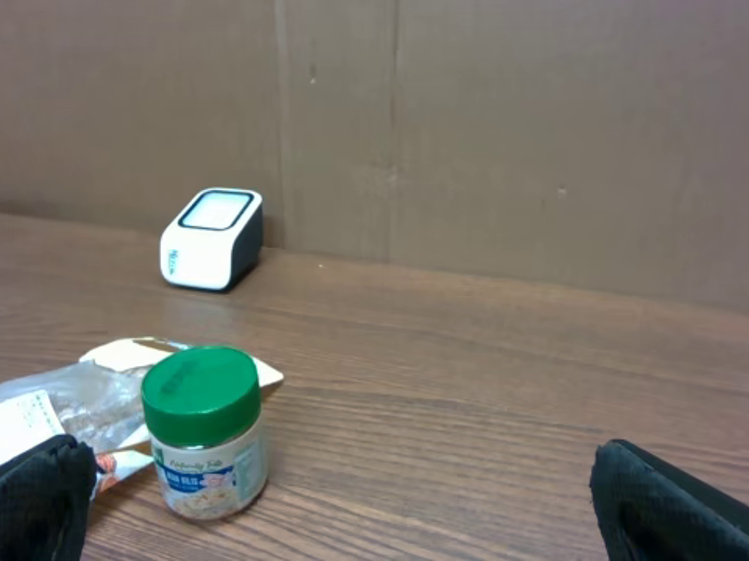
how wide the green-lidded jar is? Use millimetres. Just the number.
61
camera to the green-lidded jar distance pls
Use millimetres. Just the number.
284
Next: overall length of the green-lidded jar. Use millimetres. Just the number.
102
